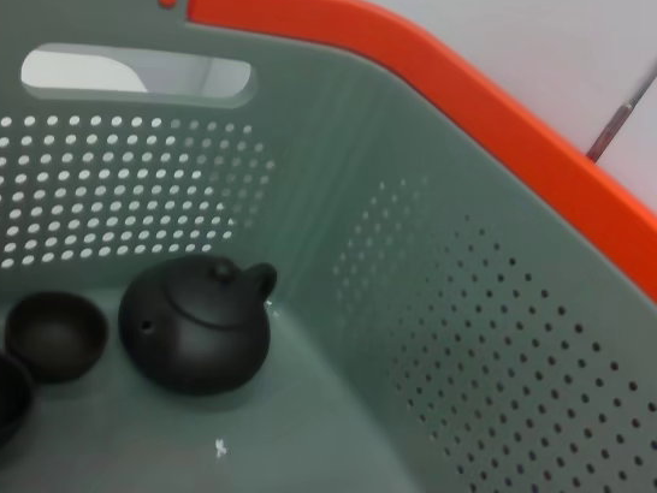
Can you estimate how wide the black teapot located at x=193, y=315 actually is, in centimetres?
Just about 7.8 cm.

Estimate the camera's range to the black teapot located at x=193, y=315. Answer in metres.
Approximately 0.356 m.

